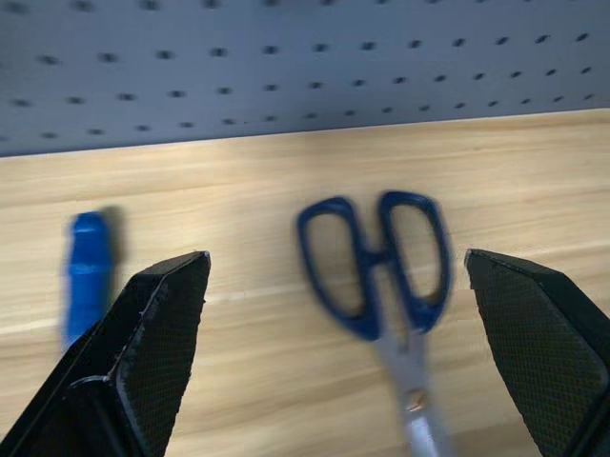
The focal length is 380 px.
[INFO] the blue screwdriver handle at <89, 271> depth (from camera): 17.7 centimetres.
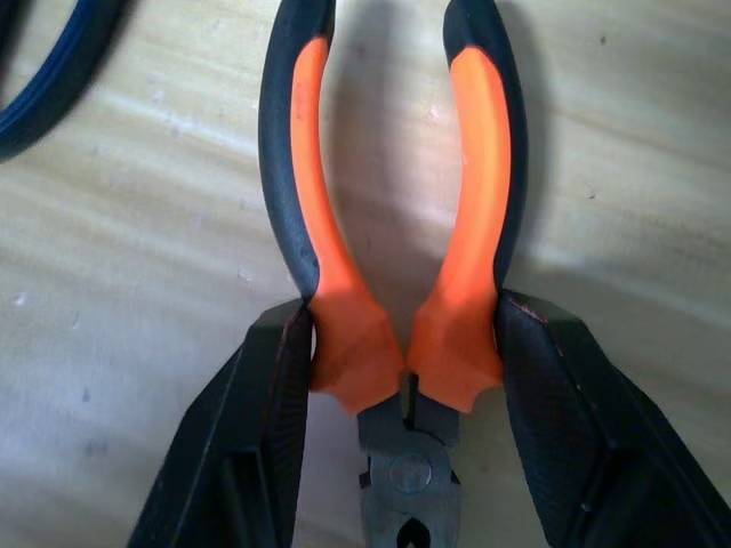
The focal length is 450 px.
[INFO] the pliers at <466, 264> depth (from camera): 8.8 centimetres.
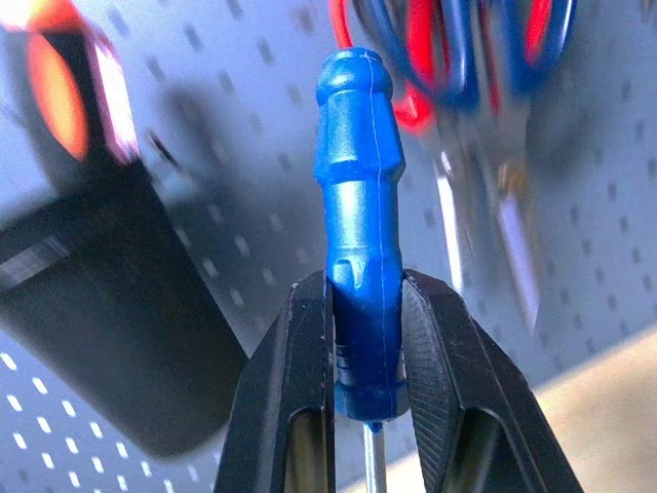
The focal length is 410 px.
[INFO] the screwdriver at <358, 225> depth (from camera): 9.5 centimetres.
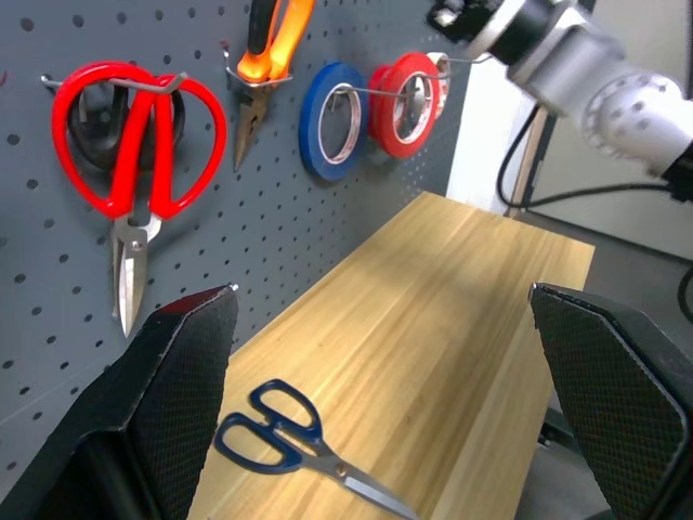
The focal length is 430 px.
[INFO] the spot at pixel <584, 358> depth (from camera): 8.1 centimetres.
